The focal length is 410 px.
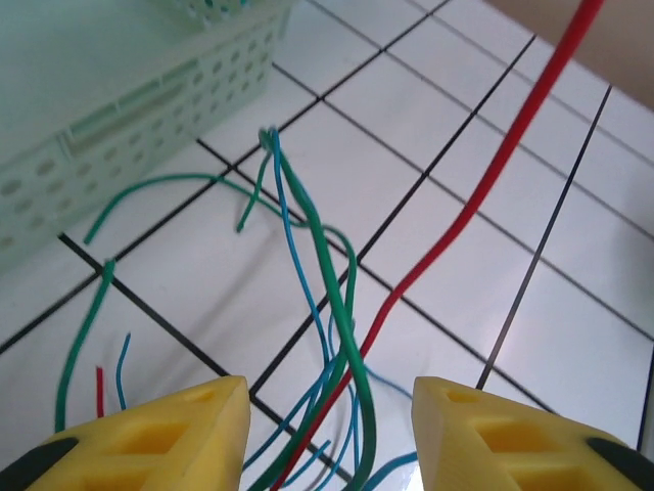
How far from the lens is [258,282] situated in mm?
227

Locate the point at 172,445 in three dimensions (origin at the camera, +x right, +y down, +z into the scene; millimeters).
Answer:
(-28, 36, 73)

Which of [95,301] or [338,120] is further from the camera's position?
[338,120]

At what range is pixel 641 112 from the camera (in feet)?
1.418

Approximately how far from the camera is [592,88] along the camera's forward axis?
0.429m

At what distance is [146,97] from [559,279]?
0.929 feet

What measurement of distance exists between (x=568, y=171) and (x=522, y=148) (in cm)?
4.6

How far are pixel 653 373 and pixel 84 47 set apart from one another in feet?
1.450

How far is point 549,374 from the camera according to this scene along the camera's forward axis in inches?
9.67

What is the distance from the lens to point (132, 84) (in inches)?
6.57

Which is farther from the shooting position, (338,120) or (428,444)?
(338,120)

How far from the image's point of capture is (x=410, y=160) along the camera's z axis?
0.305 metres

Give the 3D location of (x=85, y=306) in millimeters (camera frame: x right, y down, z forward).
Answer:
(-118, 29, 198)

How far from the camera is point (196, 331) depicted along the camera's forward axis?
0.675ft

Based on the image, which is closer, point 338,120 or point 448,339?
point 448,339

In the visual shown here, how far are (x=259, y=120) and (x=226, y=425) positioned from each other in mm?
244

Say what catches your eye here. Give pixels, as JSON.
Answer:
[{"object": "red cable", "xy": [480, 195]}]

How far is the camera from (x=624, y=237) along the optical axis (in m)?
0.326
